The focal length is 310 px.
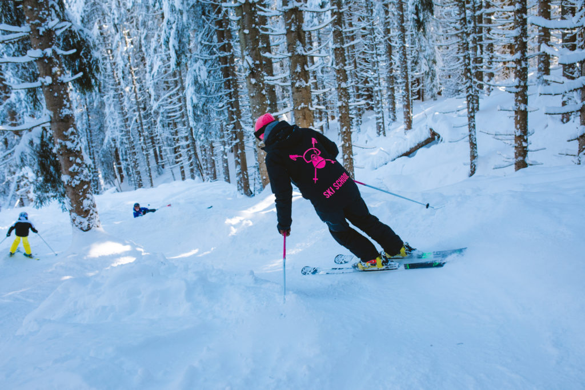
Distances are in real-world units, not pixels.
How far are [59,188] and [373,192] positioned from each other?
9578 millimetres

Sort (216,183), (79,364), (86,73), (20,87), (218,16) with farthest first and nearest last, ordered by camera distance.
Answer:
(216,183)
(218,16)
(86,73)
(20,87)
(79,364)

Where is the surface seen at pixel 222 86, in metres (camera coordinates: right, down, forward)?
(-3.40, -5.27, 14.98)

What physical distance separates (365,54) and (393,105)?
6.56 metres

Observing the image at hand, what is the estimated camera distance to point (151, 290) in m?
3.15

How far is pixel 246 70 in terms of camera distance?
10078mm

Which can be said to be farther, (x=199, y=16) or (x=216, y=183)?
(x=216, y=183)

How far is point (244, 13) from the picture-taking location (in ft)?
31.9

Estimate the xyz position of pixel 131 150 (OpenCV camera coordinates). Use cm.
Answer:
(-1471, -408, 2823)

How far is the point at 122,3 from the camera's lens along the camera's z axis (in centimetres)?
2270

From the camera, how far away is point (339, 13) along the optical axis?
37.2 ft

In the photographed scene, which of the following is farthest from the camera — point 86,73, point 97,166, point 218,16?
point 97,166

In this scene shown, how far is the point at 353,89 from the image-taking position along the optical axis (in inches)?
1067

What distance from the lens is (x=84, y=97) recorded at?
89.3 ft

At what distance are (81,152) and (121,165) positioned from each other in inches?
1379

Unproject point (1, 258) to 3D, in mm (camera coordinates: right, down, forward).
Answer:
(-8612, 1880, 9148)

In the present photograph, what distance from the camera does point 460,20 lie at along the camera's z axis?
12812mm

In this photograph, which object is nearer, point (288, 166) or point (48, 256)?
point (288, 166)

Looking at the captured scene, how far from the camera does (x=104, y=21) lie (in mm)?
26906

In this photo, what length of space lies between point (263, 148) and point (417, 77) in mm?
35354

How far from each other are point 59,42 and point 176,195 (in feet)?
38.5

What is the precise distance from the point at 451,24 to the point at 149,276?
63.7 feet

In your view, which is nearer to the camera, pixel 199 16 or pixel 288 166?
pixel 288 166
